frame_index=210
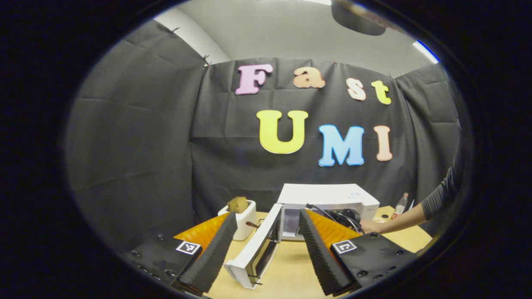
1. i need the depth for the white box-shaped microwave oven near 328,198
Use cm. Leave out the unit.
50.1
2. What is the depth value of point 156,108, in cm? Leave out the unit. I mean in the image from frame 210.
59.3
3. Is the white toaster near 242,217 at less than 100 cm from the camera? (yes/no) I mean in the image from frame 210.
Yes.
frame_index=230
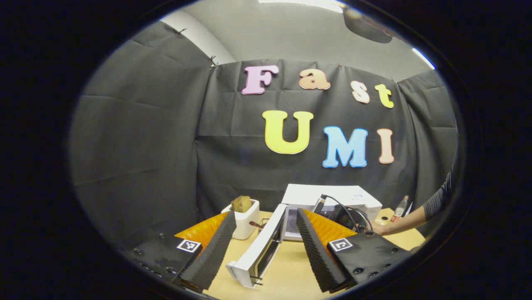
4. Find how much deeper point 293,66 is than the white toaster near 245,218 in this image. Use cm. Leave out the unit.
39.8
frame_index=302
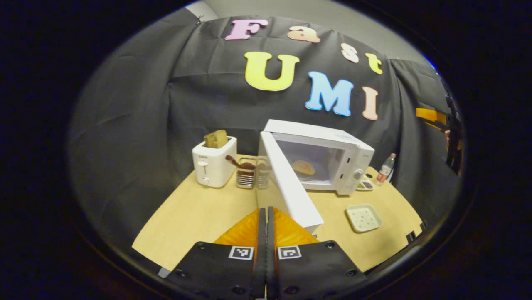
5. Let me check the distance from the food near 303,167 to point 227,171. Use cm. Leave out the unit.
36.0
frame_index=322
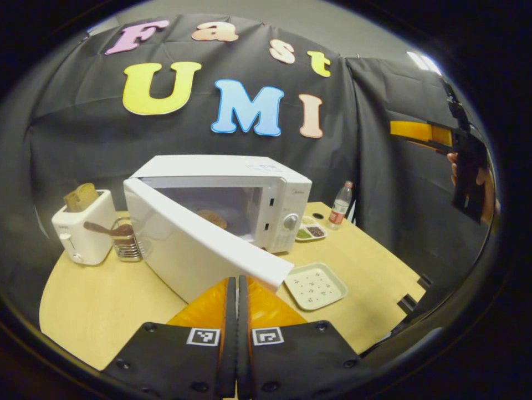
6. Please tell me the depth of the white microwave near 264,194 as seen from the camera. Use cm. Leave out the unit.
45.2
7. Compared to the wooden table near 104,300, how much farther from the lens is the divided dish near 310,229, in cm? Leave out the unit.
49.7
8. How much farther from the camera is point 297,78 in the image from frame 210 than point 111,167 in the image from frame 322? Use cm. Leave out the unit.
42.2
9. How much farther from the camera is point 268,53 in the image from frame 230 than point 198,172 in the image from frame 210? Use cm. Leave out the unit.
81.5
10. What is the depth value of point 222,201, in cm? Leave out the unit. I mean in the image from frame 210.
88.0
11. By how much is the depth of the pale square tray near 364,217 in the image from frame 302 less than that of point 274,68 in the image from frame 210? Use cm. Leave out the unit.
58.2
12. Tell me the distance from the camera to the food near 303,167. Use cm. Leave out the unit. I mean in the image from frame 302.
62.7
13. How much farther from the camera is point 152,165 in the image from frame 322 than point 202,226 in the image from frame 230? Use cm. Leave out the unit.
29.9
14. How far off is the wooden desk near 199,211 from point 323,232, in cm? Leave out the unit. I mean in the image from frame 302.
41.9
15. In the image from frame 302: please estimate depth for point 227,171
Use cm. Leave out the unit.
53.9
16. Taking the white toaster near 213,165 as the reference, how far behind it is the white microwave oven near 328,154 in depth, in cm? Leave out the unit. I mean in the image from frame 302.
17.4
